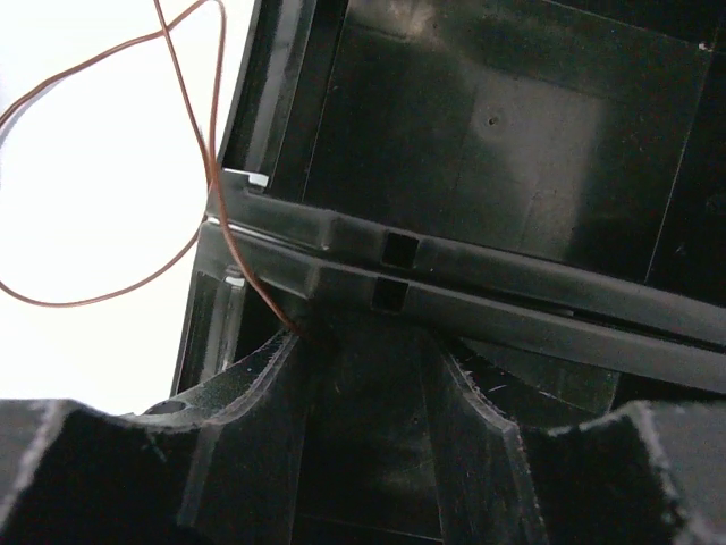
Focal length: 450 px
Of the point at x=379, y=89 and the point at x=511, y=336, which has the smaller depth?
point at x=511, y=336

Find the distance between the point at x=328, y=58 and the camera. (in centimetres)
15.3

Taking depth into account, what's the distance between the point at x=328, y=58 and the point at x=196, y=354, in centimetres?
10.9

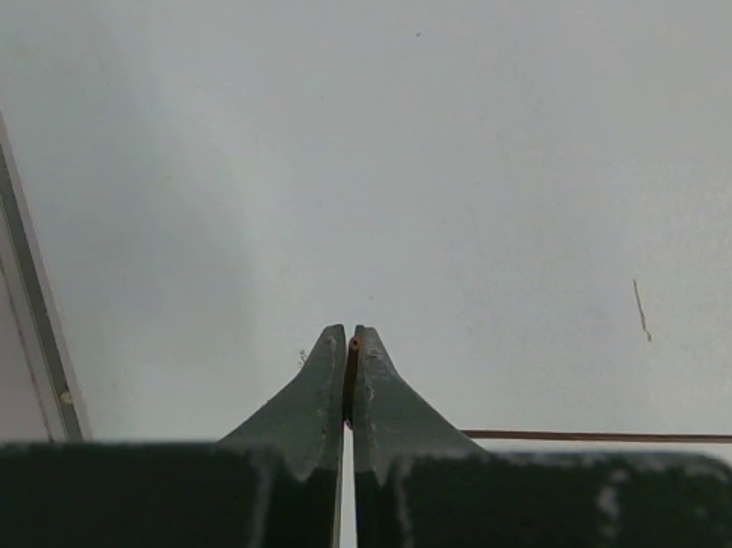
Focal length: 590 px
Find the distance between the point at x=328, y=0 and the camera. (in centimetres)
23.3

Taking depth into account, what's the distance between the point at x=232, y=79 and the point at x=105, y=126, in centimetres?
5.9

